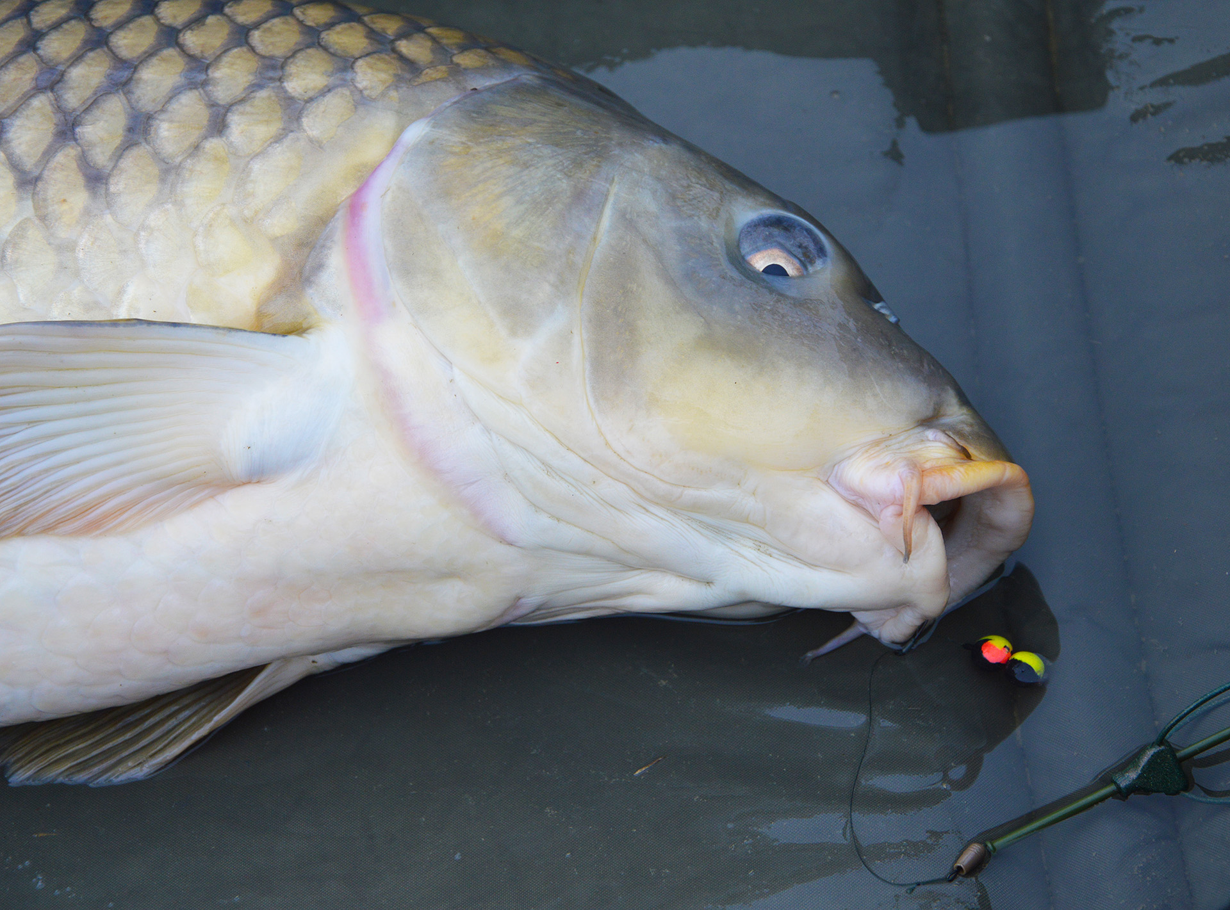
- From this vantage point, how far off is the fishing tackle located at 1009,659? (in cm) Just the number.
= 37.2
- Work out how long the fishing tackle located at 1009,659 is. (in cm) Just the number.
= 2.3
